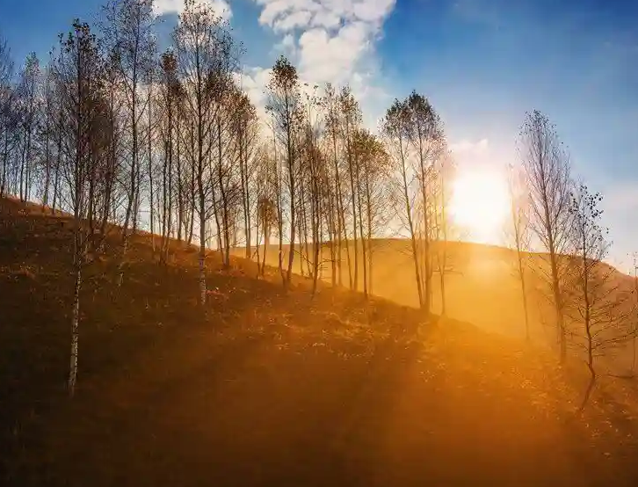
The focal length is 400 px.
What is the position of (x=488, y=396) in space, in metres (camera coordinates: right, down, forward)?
(7.71, 7.01, 18.28)

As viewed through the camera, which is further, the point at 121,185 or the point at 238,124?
the point at 238,124

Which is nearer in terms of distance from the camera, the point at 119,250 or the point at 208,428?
the point at 208,428

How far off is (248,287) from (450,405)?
16269mm

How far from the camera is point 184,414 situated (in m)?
14.3

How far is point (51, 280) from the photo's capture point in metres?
22.2

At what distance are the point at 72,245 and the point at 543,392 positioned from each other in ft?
97.3

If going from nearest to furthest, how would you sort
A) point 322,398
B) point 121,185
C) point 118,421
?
point 118,421 < point 322,398 < point 121,185

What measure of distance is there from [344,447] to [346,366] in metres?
5.46

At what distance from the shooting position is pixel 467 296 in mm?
67352

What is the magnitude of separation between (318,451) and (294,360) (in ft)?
18.6

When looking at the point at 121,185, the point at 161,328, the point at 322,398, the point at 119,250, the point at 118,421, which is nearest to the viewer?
the point at 118,421

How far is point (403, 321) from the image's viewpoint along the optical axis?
94.4 feet

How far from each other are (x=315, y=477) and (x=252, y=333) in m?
9.51

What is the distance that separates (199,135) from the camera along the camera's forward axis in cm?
2372

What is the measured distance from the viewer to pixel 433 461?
1386 centimetres

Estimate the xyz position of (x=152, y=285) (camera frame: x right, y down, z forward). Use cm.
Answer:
(-1045, 262, 2466)

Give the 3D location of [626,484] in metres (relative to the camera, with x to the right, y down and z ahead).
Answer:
(10.99, 8.65, 14.44)

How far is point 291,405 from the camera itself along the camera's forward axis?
1571cm

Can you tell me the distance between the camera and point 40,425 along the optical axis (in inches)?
492

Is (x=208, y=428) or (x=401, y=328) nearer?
(x=208, y=428)

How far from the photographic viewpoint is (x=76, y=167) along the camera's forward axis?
14.7m

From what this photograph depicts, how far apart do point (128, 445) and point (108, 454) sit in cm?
61
